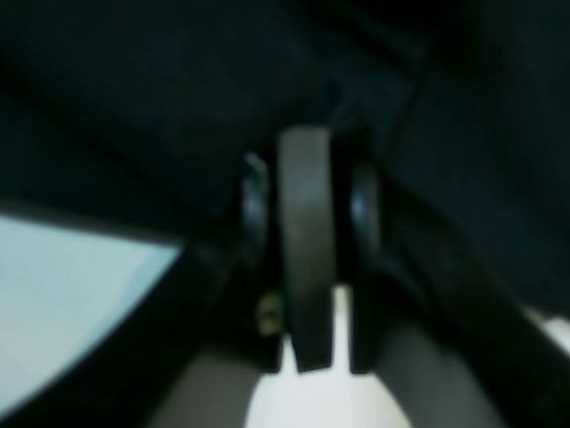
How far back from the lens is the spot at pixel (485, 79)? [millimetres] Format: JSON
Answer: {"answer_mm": 129}
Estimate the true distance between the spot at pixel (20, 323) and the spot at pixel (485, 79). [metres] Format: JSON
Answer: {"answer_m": 0.124}
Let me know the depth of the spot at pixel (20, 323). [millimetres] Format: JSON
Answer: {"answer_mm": 141}
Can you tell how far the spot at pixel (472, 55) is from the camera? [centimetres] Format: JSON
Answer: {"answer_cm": 12.8}
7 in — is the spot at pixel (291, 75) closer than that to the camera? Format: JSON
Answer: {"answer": true}
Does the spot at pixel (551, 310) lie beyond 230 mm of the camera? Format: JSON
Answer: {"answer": false}
